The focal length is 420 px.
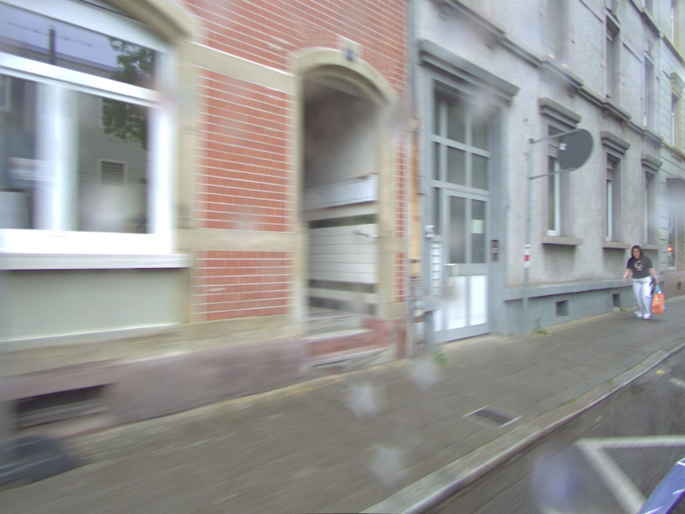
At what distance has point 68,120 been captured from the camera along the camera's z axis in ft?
10.9

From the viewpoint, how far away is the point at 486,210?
7.16 m

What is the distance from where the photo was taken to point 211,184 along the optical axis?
148 inches

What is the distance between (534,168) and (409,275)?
12.6 ft

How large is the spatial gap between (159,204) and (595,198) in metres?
9.20

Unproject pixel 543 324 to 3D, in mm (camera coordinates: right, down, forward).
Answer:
(3646, 1168, 7663)

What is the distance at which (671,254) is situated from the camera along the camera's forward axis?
1352cm

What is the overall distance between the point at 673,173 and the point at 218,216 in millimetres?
15245

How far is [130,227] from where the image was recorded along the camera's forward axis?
11.9 ft

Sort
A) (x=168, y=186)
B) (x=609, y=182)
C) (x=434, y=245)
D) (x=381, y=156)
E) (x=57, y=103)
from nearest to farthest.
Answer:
(x=57, y=103) < (x=168, y=186) < (x=381, y=156) < (x=434, y=245) < (x=609, y=182)

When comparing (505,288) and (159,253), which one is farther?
(505,288)

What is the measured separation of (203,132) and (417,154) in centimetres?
275

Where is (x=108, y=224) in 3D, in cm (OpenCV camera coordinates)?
(-190, -25, 349)

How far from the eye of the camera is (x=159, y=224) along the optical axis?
147 inches

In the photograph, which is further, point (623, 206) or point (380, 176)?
point (623, 206)

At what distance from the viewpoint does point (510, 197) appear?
23.0 feet

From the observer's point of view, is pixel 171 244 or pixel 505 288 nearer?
pixel 171 244

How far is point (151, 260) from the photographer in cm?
350

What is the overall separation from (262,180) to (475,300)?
4165mm

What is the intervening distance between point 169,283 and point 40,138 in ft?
16.9

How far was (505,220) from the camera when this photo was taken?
6949 mm

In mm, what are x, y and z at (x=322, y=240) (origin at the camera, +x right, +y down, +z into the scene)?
(-307, -247, 6415)

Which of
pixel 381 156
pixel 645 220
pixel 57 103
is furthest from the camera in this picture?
pixel 645 220
